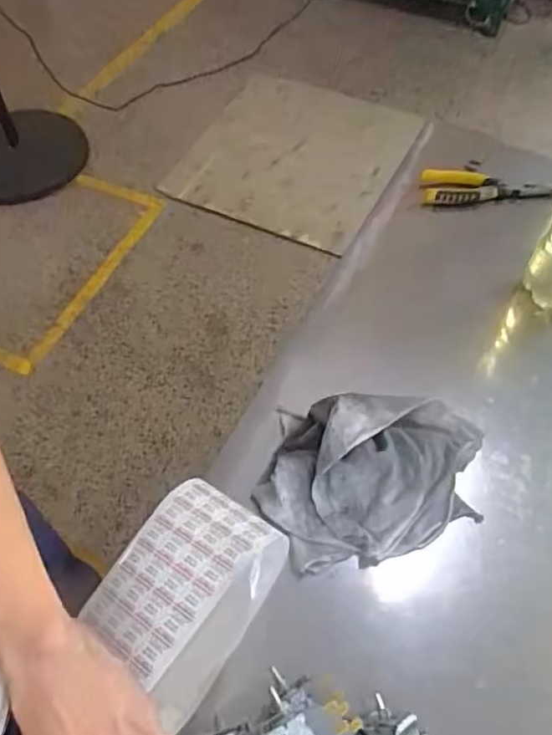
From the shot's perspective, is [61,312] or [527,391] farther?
[61,312]

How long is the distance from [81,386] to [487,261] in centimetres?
106.8

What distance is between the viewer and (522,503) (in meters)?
0.579

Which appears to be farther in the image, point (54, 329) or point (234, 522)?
point (54, 329)

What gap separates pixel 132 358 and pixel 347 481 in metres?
1.154

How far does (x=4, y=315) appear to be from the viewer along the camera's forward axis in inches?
65.88

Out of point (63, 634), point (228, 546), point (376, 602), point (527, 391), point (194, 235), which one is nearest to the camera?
point (63, 634)

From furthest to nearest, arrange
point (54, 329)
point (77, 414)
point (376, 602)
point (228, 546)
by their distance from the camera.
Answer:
1. point (54, 329)
2. point (77, 414)
3. point (376, 602)
4. point (228, 546)

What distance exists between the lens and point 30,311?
1.688 m

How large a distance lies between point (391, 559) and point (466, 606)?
0.246 feet

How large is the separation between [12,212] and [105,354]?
0.679 metres

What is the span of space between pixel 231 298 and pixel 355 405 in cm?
119.0

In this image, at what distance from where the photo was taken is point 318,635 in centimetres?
53.2

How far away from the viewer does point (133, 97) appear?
2328 millimetres

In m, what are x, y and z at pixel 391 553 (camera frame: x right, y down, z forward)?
(0.105, 0.170, 0.539)

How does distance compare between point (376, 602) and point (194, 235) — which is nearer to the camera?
point (376, 602)

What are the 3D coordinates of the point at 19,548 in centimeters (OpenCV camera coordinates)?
(-15.3, 10.8, 34.7)

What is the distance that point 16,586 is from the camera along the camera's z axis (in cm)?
33.9

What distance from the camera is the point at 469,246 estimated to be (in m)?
0.894

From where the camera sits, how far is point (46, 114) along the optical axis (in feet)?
6.866

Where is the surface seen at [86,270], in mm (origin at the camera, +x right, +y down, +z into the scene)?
(-568, -290, 1774)

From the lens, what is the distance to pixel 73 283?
1754 mm

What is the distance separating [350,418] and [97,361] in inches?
45.80
